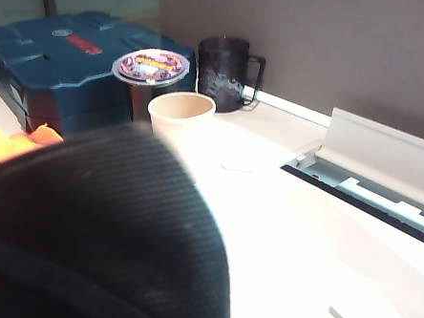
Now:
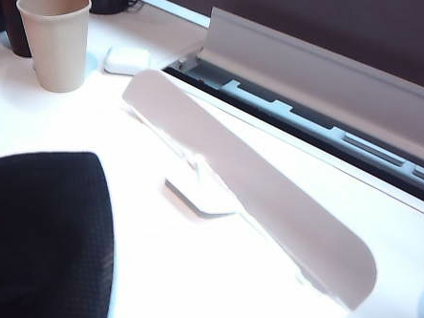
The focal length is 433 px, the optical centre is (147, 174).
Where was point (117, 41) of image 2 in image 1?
[235, 139]
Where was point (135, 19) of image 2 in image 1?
[250, 117]
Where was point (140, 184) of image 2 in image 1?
[261, 286]
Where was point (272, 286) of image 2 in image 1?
out of view
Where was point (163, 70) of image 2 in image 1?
[282, 168]
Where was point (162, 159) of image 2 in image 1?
[283, 261]
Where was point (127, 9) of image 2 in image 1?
[242, 107]
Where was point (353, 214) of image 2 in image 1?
out of view
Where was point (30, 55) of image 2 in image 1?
hidden
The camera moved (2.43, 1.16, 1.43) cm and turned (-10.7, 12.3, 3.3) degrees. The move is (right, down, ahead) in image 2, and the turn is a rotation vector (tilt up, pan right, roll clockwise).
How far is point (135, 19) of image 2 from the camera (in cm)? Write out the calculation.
Match in image 1: (250, 117)
Lens distortion: small
Corrected for the turn = (250, 117) rotated by (10.7, -12.3, -3.3) degrees = (151, 31)
Shift in x = 151 - 135 = 16 px
Pixels from centre = 151 - 147 = 4 px
Depth = (focal length * move right - pixels from centre * move ahead) / shift = (433 * 2.43 - 4 * 1.43) / 16 = (1052.19 - 5.72) / 16 = 1046.47 / 16 = 65.4 cm
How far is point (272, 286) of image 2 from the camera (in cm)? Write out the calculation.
Match in image 1: out of view, so can't triangulate
Depth ~ 31.9 cm
